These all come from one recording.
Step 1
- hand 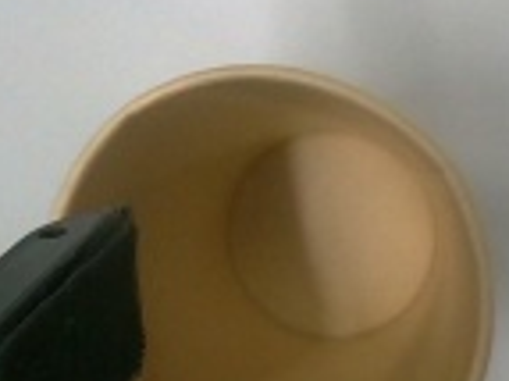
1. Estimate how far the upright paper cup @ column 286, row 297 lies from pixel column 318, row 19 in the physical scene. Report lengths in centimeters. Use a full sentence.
Pixel column 318, row 19 and the upright paper cup @ column 286, row 297 are 7.1 cm apart.
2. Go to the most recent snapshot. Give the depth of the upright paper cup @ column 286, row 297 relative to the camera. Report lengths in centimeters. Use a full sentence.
Seen from the camera, the upright paper cup @ column 286, row 297 lies at a depth of 20.2 cm.
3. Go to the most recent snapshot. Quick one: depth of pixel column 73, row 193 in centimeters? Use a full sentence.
The distance from the camera to pixel column 73, row 193 is 12.7 cm.
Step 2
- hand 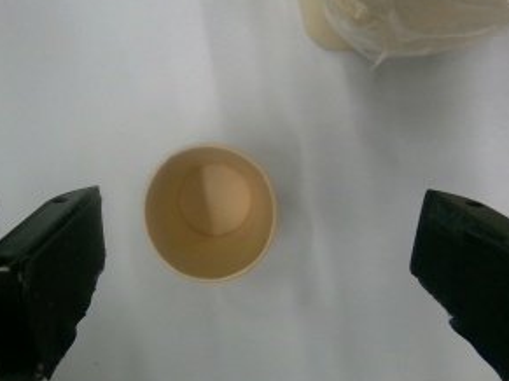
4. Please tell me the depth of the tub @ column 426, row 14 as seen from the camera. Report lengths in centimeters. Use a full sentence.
The tub @ column 426, row 14 has a depth from the camera of 17.1 cm.
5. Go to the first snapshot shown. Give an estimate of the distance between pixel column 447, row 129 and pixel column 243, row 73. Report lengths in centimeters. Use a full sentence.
Pixel column 447, row 129 and pixel column 243, row 73 are 8.6 cm apart.
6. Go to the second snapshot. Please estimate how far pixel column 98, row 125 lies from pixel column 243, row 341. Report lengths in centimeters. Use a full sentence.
Going straight from pixel column 98, row 125 to pixel column 243, row 341 covers 19.8 cm.
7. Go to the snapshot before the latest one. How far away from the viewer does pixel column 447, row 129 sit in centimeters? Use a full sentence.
The camera is separated from pixel column 447, row 129 by 19.1 cm.
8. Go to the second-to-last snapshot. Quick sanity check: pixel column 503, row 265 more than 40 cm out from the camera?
No.
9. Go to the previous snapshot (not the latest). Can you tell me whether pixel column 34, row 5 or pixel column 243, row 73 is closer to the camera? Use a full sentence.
Depth-wise, of pixel column 34, row 5 and pixel column 243, row 73, the nearer is pixel column 243, row 73.
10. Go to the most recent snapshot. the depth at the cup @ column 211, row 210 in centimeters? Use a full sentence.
The camera sees the cup @ column 211, row 210 at a depth of 27.9 cm.
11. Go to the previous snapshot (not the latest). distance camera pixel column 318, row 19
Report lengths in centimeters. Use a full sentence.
As far as I can tell, pixel column 318, row 19 is 19.7 cm from the camera.
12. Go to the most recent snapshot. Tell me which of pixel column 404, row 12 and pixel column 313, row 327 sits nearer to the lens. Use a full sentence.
Of pixel column 404, row 12 and pixel column 313, row 327, the shallower in depth is pixel column 404, row 12.
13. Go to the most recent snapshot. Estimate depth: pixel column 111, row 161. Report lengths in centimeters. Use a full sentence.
As far as I can tell, pixel column 111, row 161 is 27.6 cm from the camera.
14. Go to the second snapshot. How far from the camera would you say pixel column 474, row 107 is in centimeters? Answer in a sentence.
The distance between the camera and pixel column 474, row 107 comes out to 28.7 cm.
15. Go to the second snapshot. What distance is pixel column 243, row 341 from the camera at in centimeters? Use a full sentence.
The range from the camera to pixel column 243, row 341 is 29.3 cm.
